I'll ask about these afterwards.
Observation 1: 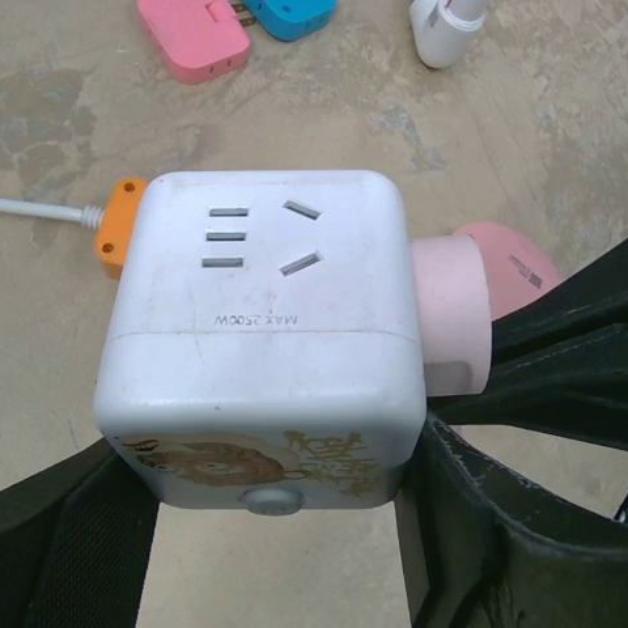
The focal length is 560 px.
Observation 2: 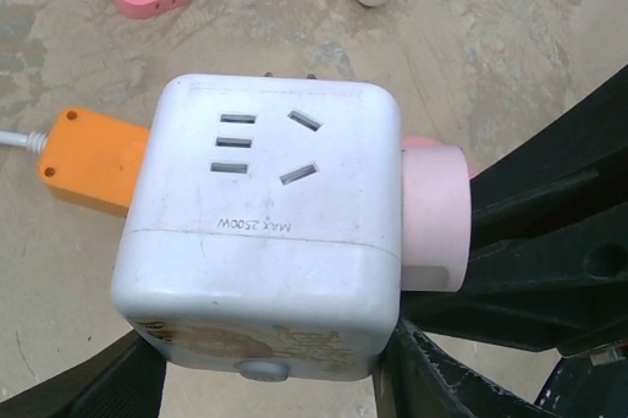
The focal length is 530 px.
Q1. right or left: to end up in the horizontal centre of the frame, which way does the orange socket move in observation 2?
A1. right

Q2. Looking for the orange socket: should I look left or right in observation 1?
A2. left

